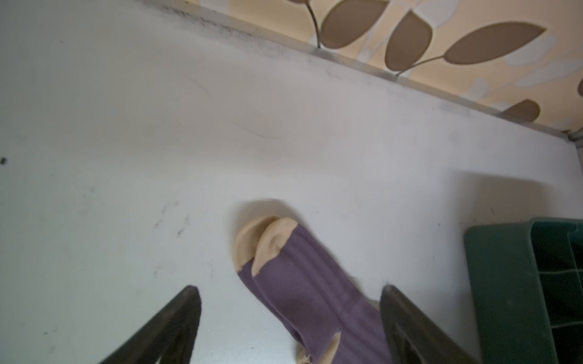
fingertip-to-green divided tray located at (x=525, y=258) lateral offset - 28.6 cm to the right
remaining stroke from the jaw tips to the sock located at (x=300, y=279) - 10.8 cm
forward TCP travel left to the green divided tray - 11.5 cm
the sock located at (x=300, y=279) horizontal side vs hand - right
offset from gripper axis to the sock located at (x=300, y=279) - 1.4 cm to the right, 12.1 cm down
